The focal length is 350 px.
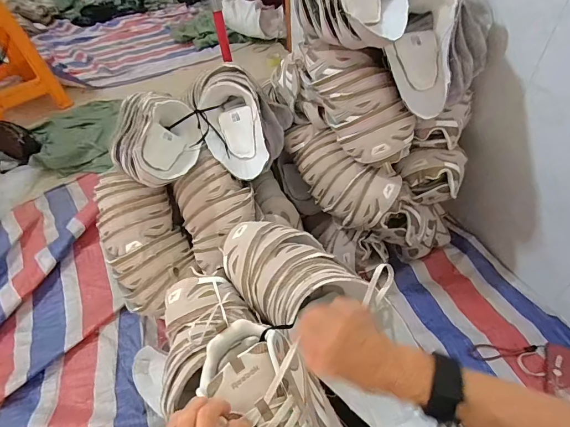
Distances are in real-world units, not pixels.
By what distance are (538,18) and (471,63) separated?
5.89 inches

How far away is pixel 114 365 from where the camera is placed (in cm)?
78.5

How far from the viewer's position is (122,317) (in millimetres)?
877

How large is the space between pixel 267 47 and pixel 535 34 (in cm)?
151.0

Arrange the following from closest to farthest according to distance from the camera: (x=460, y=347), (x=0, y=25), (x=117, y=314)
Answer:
1. (x=460, y=347)
2. (x=117, y=314)
3. (x=0, y=25)

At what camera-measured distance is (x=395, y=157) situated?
70.7 cm

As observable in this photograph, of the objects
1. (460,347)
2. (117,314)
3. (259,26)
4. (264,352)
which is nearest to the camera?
(264,352)

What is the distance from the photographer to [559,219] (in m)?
0.741

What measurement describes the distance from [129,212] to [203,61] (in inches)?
58.19

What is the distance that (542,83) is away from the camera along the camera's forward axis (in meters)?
0.689

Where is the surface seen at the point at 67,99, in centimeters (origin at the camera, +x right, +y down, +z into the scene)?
(-103.3, -54.1, 164.8)

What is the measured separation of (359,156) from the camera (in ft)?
2.400

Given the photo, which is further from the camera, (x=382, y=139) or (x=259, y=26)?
(x=259, y=26)

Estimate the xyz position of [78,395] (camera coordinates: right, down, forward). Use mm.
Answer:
(-443, 392, 745)

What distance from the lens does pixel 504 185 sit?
2.774ft

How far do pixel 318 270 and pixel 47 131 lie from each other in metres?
1.409

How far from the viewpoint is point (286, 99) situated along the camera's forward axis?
95.2 cm

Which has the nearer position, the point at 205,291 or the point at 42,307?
the point at 205,291

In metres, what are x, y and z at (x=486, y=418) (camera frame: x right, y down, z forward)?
(0.167, 0.170, 0.286)

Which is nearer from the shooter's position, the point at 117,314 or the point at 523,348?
the point at 523,348

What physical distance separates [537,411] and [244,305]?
0.396 m

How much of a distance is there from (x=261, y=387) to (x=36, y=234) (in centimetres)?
103.6

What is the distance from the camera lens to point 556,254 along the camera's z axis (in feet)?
2.529
